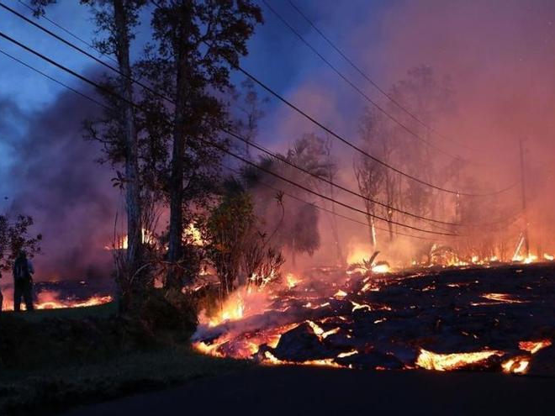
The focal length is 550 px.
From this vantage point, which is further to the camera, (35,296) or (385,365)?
(35,296)

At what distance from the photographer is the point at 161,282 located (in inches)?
719

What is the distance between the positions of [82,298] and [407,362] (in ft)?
76.0

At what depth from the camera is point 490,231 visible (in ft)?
188

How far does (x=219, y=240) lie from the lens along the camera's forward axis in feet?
60.8

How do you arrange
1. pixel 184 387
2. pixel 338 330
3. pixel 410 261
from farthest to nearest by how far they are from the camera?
pixel 410 261 → pixel 338 330 → pixel 184 387

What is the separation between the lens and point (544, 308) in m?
14.2

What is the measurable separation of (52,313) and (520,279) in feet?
58.1

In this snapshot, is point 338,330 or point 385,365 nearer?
point 385,365

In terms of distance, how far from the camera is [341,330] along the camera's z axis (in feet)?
43.7

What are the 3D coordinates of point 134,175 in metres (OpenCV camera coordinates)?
(-4.87, -1.11, 18.75)

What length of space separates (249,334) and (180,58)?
40.1ft

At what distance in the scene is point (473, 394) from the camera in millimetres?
8117

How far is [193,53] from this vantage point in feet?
71.0

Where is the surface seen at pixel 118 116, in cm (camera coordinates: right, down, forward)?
(-612, -353, 2130)

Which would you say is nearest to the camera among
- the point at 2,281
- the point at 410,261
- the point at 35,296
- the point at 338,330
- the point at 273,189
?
the point at 338,330

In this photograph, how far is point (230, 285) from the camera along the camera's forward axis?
1839 centimetres

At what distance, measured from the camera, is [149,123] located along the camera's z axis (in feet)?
71.3

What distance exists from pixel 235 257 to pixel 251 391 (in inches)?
382

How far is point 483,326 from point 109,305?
11642mm

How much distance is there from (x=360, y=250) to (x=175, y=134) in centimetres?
5134

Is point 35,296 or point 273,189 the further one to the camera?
point 273,189

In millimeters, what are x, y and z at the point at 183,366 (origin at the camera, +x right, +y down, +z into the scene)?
(-1804, 3056, 10617)
